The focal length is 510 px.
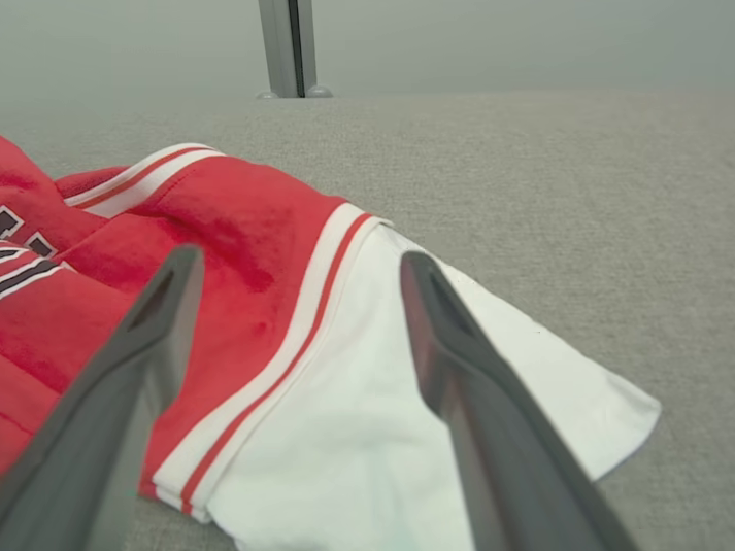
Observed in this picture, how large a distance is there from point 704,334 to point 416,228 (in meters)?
0.119

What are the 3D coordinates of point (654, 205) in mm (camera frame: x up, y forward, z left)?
(35, 262, -140)

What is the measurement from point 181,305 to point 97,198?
0.559ft

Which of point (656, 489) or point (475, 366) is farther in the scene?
point (656, 489)

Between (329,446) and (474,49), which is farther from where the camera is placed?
(474,49)

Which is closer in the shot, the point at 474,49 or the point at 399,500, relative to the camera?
the point at 399,500

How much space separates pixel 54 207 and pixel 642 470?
0.807 feet

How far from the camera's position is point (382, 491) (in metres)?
0.148

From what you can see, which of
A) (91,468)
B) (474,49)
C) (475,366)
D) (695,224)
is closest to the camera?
(91,468)

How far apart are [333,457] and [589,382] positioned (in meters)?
0.091

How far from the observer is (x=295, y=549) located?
133mm

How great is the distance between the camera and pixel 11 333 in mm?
172

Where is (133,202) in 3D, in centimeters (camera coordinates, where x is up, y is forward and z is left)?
(3.3, 22.0, 10.7)

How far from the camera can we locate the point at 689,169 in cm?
28.8

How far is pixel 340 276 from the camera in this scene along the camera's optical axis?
0.187 m

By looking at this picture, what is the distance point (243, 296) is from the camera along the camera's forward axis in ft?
0.675

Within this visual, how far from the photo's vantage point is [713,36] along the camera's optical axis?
2.032ft

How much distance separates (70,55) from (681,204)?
72.0 centimetres

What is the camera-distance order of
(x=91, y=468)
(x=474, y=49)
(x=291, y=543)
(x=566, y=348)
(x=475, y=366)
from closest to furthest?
(x=91, y=468)
(x=475, y=366)
(x=291, y=543)
(x=566, y=348)
(x=474, y=49)

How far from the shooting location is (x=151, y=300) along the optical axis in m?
0.087

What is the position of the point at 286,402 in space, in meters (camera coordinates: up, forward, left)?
(-0.039, 0.160, 0.026)

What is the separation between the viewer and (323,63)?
0.654m

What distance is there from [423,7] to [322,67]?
0.147 meters
